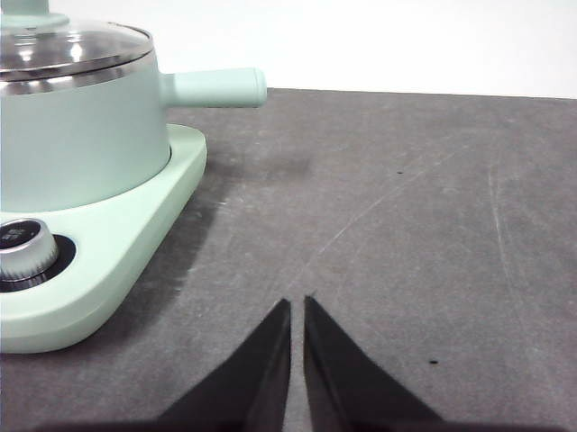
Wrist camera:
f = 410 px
How far away does point (224, 302) sit from the point where this was shot? Reply in plain English.
Roughly 282 millimetres.
how far away is point (84, 183) from the camera in this shot
Reply in plain English.
The depth is 274 millimetres.
closer one? point (205, 111) / point (18, 327)
Reply in plain English.
Point (18, 327) is the nearer one.
need distance point (213, 324) to point (205, 111)
Reply in plain English.
The distance is about 411 millimetres.
Taking depth into account, what's the distance between point (84, 183) and point (224, 302)? Reply in plain English.
approx 124 millimetres
